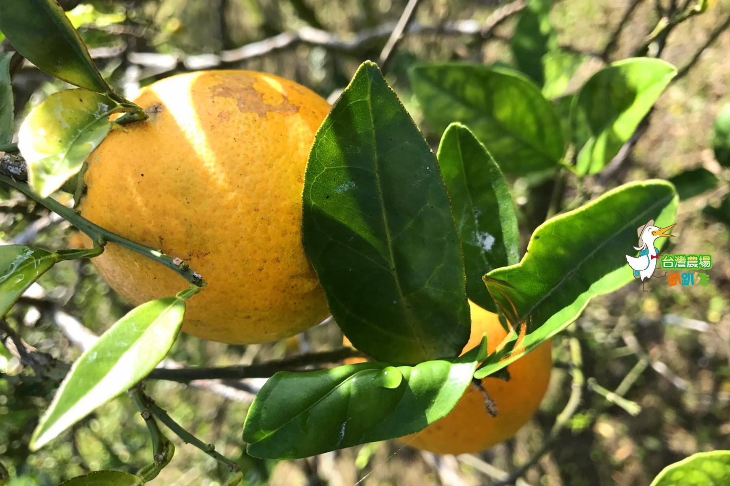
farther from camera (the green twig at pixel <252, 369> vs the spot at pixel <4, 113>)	The green twig at pixel <252, 369>.
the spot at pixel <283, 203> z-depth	178 mm.
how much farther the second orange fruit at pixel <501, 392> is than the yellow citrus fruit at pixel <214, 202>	55 mm.
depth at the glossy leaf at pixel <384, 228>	176 mm.
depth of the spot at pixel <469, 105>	255 mm.
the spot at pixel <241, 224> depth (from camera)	173 mm.
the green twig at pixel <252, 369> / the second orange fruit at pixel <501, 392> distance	84 mm.
